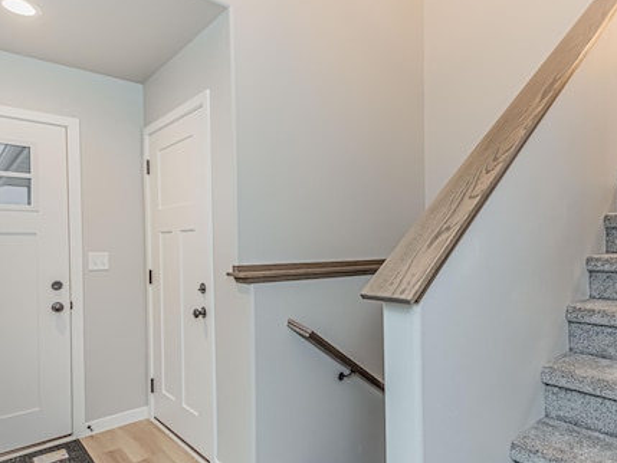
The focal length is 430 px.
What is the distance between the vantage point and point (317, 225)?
232cm

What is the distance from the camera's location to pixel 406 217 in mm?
2862

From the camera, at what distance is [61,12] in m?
2.20

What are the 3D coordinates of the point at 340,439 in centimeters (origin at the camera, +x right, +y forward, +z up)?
(18, 229, -114)

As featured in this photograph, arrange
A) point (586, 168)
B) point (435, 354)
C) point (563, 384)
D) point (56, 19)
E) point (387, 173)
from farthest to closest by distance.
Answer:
point (387, 173), point (56, 19), point (586, 168), point (563, 384), point (435, 354)

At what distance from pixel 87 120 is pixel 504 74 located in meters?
2.66

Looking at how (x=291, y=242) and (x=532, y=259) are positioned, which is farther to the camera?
(x=291, y=242)

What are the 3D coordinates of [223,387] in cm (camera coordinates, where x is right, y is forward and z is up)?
(-43, 220, -80)

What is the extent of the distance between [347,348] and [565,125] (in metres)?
1.54

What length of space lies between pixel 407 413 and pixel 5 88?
112 inches

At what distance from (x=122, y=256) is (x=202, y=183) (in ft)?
3.29

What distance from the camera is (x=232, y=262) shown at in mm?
2080

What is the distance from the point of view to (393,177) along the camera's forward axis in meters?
2.78

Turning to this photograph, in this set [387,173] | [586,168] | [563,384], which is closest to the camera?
[563,384]

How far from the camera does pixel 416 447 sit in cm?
108

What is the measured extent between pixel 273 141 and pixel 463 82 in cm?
148

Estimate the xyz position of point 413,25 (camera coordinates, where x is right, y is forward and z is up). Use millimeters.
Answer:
(735, 2975, 1418)

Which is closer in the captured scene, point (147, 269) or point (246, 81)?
point (246, 81)

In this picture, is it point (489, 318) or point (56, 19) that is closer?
point (489, 318)

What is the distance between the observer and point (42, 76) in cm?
277

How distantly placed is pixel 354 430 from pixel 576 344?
129cm

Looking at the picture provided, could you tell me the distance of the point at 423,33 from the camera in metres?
3.04

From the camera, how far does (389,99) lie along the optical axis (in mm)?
2769
